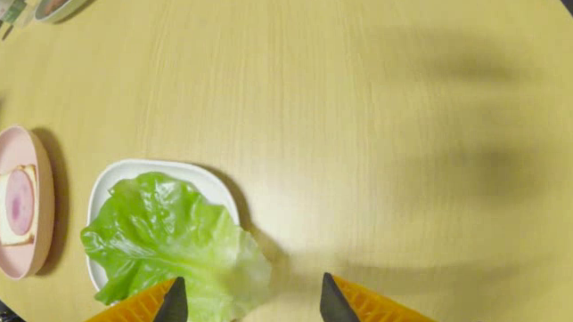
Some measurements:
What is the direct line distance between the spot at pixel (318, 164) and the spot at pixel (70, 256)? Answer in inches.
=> 10.5 in
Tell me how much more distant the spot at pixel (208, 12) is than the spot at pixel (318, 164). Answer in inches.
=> 1.9 in
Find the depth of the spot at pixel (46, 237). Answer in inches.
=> 8.7 in
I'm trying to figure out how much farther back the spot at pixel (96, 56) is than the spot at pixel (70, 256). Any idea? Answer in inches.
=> 1.6 in
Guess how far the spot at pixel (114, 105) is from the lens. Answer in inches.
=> 9.5 in
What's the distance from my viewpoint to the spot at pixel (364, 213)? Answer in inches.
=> 7.1 in
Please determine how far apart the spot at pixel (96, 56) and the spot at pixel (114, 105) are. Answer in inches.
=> 3.9 in
